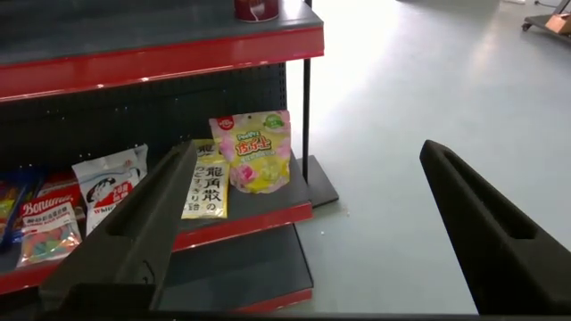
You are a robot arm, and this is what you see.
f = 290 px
Input: What's the distance from my viewpoint to the surface at <368, 136>? Answer in a sentence.
Output: The depth is 1.61 m.
Input: Can you tell how far the surface at <399, 37> is from the camera? Tell me briefly.
Output: 2.40 m from the camera.
Input: camera to the surface at <469, 25> distance pls
Answer in a sentence.
Output: I'd say 2.61 m.
Input: Who's farther from the camera here, the surface at <113, 176> or the surface at <330, 65>? Answer in a sentence.
Output: The surface at <330, 65> is further.
Input: How far from the surface at <469, 25> is the surface at <368, 136>? Tell me briefly.
Output: About 1.88 m, straight-line.
Input: What's the distance to the surface at <450, 54> from the camera position? Tell me briefly.
Output: 2.22 m from the camera.
Input: The surface at <399, 37> and the surface at <113, 176>: distance? Tell me briefly.
Output: About 2.40 m apart.
Input: depth from camera for the surface at <371, 64>
Tell me briefly.
Output: Roughly 2.08 m from the viewpoint.
